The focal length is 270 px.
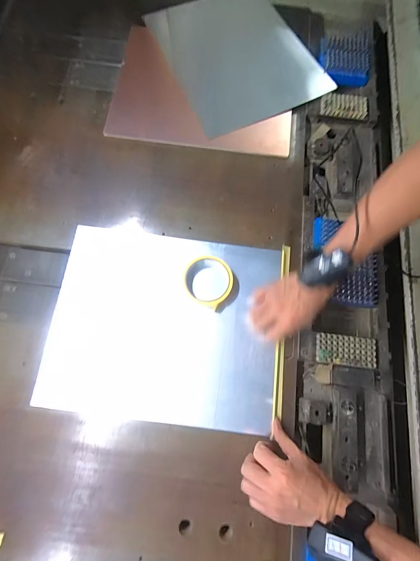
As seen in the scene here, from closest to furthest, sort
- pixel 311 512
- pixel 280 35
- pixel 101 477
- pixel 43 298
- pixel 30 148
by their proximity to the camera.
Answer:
pixel 311 512, pixel 101 477, pixel 43 298, pixel 30 148, pixel 280 35

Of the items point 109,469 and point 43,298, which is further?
point 43,298

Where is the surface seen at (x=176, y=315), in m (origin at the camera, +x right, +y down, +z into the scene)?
(-0.062, 0.065, 0.500)

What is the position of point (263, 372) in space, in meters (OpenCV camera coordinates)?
(0.094, 0.160, 0.468)

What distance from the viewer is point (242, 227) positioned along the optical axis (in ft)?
1.765

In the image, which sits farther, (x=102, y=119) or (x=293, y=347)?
(x=102, y=119)

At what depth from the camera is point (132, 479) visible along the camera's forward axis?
16.98 inches

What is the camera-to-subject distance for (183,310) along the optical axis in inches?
19.84

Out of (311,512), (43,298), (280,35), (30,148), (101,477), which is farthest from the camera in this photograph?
(280,35)

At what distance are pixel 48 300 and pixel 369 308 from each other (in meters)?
0.598

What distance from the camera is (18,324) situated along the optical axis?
1.569ft

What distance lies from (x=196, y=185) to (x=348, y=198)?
1.058 feet

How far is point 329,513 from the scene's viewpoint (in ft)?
1.140

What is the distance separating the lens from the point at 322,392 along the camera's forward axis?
1.596 feet

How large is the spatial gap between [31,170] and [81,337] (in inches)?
14.47

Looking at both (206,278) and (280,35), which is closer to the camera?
(206,278)

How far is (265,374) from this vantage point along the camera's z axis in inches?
18.40

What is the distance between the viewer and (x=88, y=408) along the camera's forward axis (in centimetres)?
44.8

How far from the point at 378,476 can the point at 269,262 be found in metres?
0.417

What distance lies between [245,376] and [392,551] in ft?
0.847

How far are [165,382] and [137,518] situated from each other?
0.664 ft

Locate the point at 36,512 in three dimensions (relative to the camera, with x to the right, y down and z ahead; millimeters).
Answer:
(-268, 357, 413)

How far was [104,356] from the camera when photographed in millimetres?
470
